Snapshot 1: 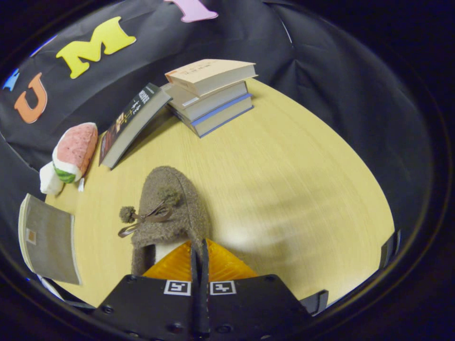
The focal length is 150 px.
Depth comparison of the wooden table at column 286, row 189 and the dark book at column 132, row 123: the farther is the dark book.
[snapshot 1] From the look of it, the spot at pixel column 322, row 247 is 14 cm from the camera.
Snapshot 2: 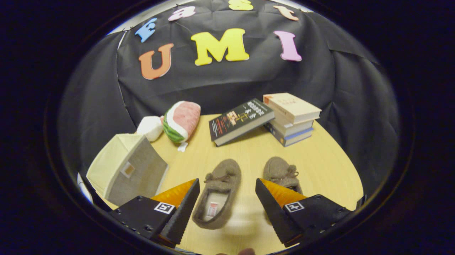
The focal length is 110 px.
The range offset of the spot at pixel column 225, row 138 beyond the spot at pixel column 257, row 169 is 12 cm.
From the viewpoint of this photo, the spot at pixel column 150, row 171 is 26 cm away.
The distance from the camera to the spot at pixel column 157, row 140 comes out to 52 cm.
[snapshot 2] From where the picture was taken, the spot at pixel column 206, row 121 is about 64 cm away.
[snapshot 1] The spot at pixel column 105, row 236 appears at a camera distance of 21 cm.
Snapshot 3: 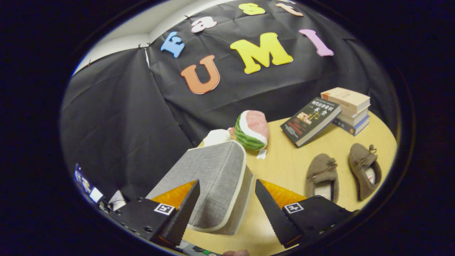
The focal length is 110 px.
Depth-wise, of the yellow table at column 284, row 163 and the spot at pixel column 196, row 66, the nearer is the yellow table at column 284, row 163.
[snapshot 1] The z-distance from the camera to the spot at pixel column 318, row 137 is 24 cm.
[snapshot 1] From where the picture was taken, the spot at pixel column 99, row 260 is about 17 cm away.
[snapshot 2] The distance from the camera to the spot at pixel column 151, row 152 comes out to 28 cm.
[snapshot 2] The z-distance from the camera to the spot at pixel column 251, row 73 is 64 cm.
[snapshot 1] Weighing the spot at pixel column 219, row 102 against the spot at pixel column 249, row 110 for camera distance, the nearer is the spot at pixel column 219, row 102.
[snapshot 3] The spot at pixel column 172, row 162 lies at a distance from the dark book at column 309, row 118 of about 109 cm.
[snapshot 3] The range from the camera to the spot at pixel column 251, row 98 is 74 cm.
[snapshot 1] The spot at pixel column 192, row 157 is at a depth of 28 cm.
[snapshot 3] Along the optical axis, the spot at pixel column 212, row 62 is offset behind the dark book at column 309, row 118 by 29 cm.
